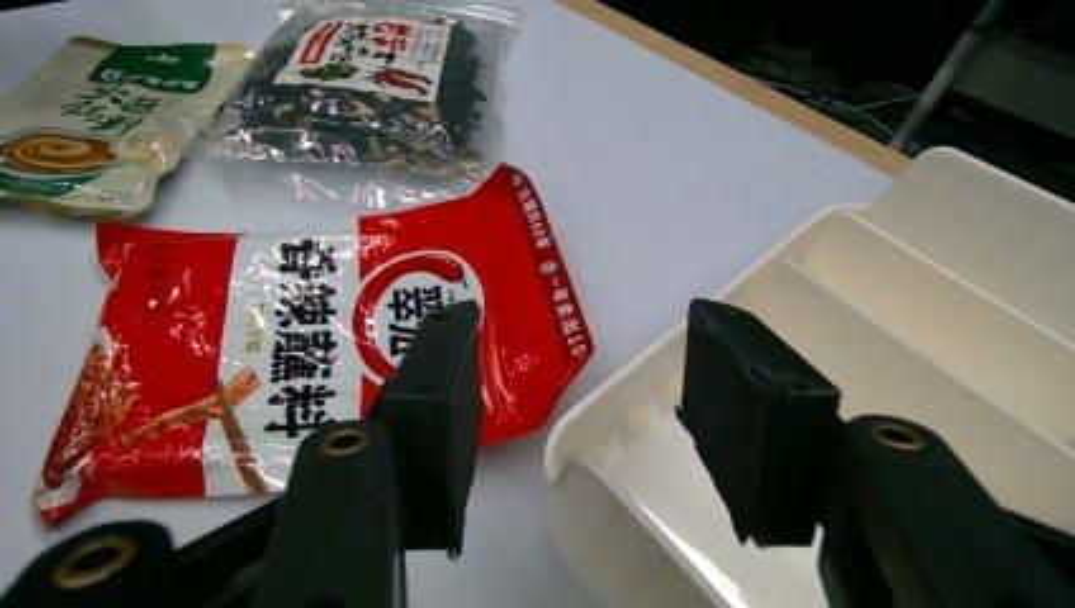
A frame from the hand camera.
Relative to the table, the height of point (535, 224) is 2.8 cm.
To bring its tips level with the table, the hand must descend 12.9 cm.
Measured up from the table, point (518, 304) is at 2.4 cm.
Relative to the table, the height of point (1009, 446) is 5.5 cm.
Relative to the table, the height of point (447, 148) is 1.6 cm.
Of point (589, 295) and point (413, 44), point (413, 44) is higher.
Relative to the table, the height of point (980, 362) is 4.1 cm.
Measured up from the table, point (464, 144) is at 1.5 cm.
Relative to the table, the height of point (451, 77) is 2.0 cm.
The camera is 21.9 cm above the table.
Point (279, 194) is 0.0 cm above the table.
